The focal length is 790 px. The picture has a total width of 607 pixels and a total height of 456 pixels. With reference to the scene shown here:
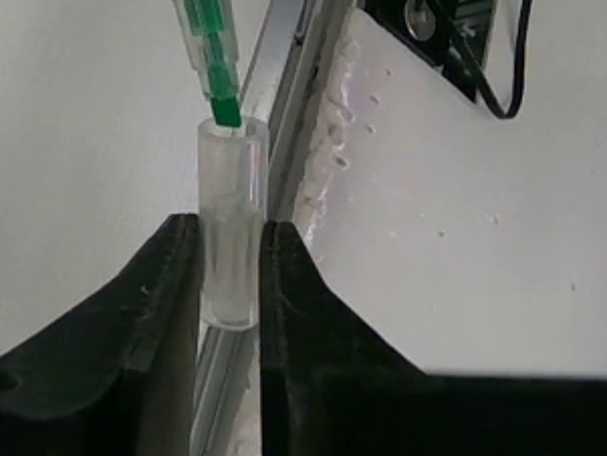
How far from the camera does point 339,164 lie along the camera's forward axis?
0.426m

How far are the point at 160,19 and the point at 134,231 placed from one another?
0.314ft

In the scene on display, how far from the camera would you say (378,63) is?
1.472 feet

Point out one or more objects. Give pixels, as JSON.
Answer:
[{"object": "clear cap", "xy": [226, 180]}]

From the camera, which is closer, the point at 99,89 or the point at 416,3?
the point at 99,89

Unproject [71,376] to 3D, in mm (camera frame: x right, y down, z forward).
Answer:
(-22, 14, 77)

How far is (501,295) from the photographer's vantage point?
1.754 feet

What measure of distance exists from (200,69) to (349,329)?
0.053 m

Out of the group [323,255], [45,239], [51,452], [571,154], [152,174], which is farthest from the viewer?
[571,154]

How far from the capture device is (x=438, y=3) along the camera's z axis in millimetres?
480

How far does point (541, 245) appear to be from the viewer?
573mm

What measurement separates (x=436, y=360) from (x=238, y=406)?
15.3cm

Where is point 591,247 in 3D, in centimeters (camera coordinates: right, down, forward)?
(22.2, 1.4, 62.7)

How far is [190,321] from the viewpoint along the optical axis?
0.430 feet

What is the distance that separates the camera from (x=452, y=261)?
49.8 centimetres

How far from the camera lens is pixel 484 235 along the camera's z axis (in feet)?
1.714

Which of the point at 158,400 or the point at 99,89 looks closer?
the point at 158,400

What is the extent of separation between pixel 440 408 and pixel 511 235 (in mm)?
527
